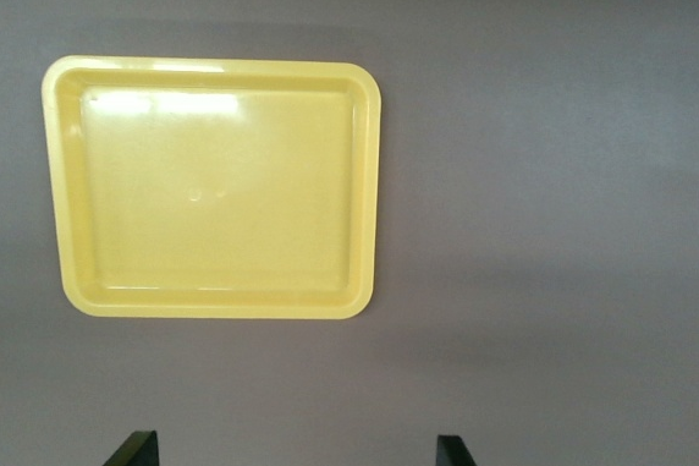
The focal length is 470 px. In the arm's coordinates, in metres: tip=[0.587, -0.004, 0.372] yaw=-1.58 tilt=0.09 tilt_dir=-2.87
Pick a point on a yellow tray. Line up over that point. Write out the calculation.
Yellow tray: pixel (214, 180)
Going straight down, the gripper lands at: (311, 256)
Offset right in the image ≈ -0.104 m
Offset up in the image ≈ 0.087 m
Image right, in the arm's axes = (cos(yaw), sin(yaw)) = (cos(-1.58), sin(-1.58)) = (-0.009, -1.000)
Image up, in the arm's axes = (-sin(yaw), cos(yaw)) = (1.000, -0.009)
Move = offset right * image right + offset up * image up = -0.104 * (-0.009, -1.000) + 0.087 * (1.000, -0.009) = (0.088, 0.103) m
New position = tip + move = (0.587, -0.004) + (0.088, 0.103) = (0.675, 0.099) m
Distance to move = sqrt(0.088^2 + 0.103^2) = 0.135 m
Lined up before the move (within 0.02 m)? 0.135 >= 0.02, so no
